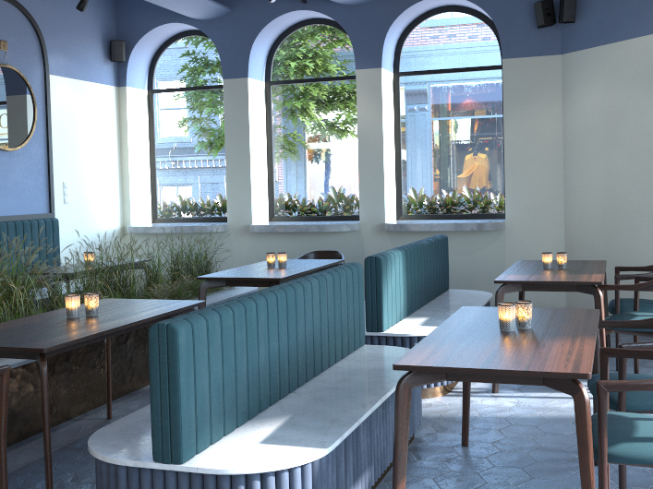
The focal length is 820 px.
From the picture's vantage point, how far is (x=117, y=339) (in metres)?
5.64

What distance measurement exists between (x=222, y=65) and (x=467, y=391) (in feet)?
20.1

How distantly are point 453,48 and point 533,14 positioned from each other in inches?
42.2

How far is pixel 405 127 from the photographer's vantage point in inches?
365

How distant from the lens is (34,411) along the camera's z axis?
485cm

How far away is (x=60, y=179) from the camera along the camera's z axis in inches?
351

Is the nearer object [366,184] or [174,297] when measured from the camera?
[174,297]

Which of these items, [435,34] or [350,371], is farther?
[435,34]

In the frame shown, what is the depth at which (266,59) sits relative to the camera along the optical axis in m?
9.73

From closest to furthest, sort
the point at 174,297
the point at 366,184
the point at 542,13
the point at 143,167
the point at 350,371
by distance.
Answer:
the point at 350,371 < the point at 174,297 < the point at 542,13 < the point at 366,184 < the point at 143,167

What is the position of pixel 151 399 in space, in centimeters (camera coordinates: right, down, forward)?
(-62, 55, 293)

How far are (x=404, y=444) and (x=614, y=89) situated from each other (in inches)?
219

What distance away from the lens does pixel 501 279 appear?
5525 millimetres

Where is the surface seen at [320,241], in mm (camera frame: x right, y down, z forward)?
(-61, -38, 9188)

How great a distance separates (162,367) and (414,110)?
6786 millimetres

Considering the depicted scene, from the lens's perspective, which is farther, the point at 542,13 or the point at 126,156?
the point at 126,156

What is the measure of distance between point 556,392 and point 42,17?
21.2ft

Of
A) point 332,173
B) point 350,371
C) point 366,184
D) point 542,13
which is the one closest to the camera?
point 350,371

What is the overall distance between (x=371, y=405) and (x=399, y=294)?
2166mm

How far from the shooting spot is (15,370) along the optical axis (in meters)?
4.69

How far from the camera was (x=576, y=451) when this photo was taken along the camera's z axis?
4.28m

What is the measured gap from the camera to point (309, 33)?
31.4 feet

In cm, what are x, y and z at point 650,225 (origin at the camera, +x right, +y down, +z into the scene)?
(290, -17, 726)
